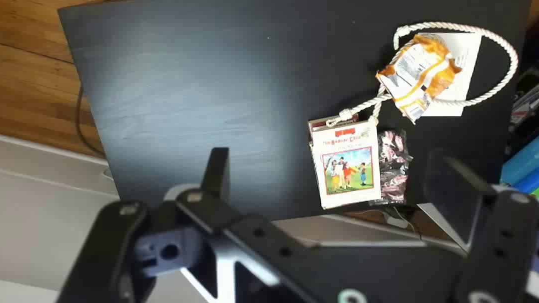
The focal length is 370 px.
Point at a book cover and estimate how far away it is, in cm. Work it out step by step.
Position in the image: (345, 144)
Endpoints: (315, 170), (377, 159)
Span in pixels = sqrt((377 - 315)**2 + (170 - 159)**2) = 63 px
Physical span ~ 13.4 cm
Depth = focal length * physical span / span in pixels = 370 * 13.4 / 63 = 78.7 cm
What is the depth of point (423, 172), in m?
0.853
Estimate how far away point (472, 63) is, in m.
0.741
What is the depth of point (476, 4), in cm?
69.9
